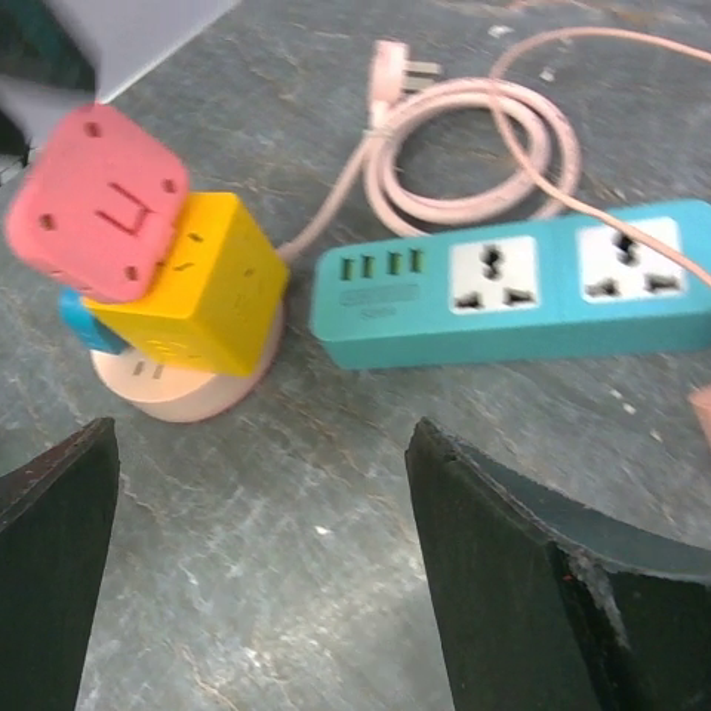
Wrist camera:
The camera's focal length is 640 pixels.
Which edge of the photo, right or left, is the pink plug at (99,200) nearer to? left
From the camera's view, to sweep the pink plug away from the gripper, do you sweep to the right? no
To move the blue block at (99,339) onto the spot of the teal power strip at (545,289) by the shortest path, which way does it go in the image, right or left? right
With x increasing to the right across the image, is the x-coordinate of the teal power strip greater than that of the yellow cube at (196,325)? yes
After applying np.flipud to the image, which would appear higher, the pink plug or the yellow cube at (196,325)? the yellow cube
